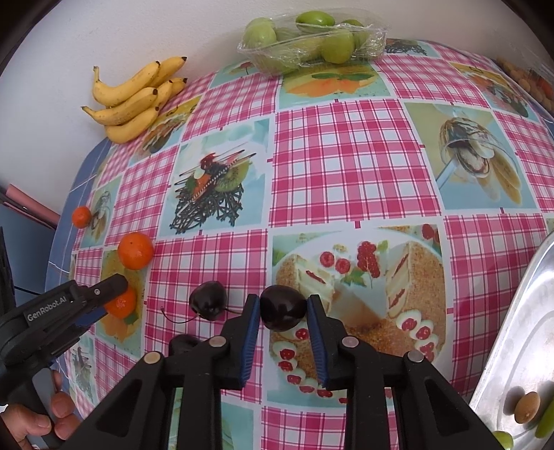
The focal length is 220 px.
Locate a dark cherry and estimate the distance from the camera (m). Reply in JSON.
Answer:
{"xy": [283, 312], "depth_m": 0.113}

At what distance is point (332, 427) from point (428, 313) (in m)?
0.094

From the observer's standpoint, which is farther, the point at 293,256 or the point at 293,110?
the point at 293,110

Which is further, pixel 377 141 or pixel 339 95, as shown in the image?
pixel 339 95

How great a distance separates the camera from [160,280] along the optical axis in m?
0.174

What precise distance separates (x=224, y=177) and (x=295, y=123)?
3.23 inches

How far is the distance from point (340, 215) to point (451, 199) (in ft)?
0.279

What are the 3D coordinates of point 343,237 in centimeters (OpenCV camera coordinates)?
(4.2, 0.8, 13.5)

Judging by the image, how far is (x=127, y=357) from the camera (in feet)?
0.513

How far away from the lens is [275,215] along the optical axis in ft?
0.520

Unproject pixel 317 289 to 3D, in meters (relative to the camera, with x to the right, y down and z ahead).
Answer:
(0.025, 0.040, 0.129)

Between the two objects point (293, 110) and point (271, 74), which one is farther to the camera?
point (271, 74)

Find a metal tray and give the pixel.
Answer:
[519,313]

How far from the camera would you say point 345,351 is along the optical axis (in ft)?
0.223

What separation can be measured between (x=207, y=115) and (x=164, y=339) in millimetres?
256

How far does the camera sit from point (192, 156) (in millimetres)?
221

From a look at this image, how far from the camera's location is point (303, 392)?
0.105m

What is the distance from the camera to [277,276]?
14.0 cm

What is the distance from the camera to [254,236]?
157 mm
